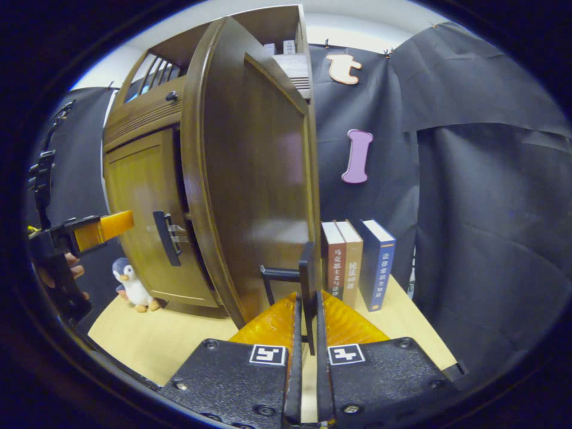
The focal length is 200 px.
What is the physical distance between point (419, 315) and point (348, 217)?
28.10 inches

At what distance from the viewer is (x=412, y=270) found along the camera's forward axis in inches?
40.58

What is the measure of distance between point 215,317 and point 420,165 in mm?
1171

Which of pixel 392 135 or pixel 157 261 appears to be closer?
pixel 157 261

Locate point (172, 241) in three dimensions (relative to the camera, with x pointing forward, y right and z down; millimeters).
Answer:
(375, -259, 67)

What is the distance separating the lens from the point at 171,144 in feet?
1.04

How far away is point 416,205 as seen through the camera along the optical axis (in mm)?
911

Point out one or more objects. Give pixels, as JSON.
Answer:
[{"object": "penguin toy", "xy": [130, 285]}]

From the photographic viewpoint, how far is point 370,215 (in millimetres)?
997

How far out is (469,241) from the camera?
42.0 centimetres

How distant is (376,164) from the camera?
896mm

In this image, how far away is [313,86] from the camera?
0.79 meters

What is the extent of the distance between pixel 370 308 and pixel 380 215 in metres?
0.66

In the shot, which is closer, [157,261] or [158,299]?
[157,261]

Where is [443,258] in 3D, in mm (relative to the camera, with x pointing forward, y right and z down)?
(590, 666, 215)

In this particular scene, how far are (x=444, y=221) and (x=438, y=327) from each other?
569 mm

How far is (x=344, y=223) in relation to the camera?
1.861 ft

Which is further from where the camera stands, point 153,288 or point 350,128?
point 350,128
